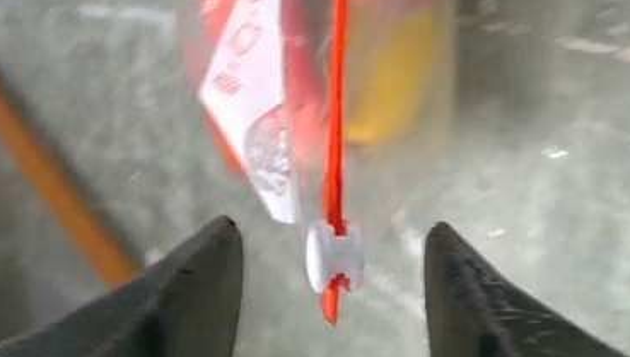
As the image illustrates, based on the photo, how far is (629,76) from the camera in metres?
0.302

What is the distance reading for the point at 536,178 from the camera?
1.077 ft

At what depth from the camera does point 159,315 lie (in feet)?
0.317

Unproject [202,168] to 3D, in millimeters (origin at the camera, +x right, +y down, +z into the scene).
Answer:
(-65, -6, 439)

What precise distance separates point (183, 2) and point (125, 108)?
0.080 meters

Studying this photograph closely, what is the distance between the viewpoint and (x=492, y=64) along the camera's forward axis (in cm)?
33.6

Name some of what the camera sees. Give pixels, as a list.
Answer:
- white slider [332,253]
- white label [263,43]

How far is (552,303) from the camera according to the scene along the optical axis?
0.329 metres

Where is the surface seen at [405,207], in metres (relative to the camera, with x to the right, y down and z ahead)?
(0.046, 0.014, 0.366)

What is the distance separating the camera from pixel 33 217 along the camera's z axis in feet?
1.721

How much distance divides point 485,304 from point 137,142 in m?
0.395

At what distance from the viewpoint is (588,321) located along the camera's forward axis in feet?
1.052

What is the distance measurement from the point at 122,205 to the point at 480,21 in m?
0.262

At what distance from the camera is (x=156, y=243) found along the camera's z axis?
18.33 inches
